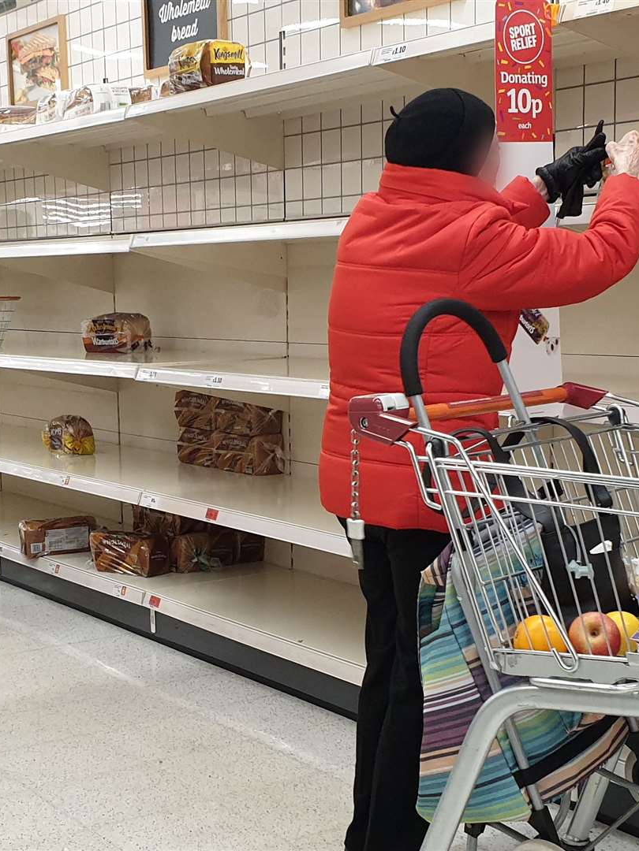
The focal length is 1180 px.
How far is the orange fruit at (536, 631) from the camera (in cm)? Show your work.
Edges: (511, 640), (567, 643)
Actual span: about 8.1 cm
Span in pixels = sqrt((567 - 511)^2 + (643 - 640)^2) = 56 px
Depth = focal length * actual span / span in pixels = 1180 * 8.1 / 56 = 170.7 cm
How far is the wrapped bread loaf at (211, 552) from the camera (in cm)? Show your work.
Edges: (169, 557), (264, 540)
Actual span: about 36.9 cm
Span in pixels = sqrt((264 - 169)^2 + (557 - 540)^2) = 97 px
Depth = focal length * actual span / span in pixels = 1180 * 36.9 / 97 = 448.9 cm
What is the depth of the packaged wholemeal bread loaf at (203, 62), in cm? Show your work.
Edges: (168, 72), (248, 53)
Actual span: about 25.8 cm
Span in pixels = sqrt((248 - 168)^2 + (72 - 53)^2) = 82 px
Depth = focal length * actual span / span in pixels = 1180 * 25.8 / 82 = 371.3 cm
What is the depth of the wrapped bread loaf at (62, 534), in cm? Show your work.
Edges: (18, 533), (97, 527)
Actual span: about 32.6 cm
Span in pixels = sqrt((97 - 18)^2 + (533 - 527)^2) = 79 px
Depth = focal length * actual span / span in pixels = 1180 * 32.6 / 79 = 486.9 cm
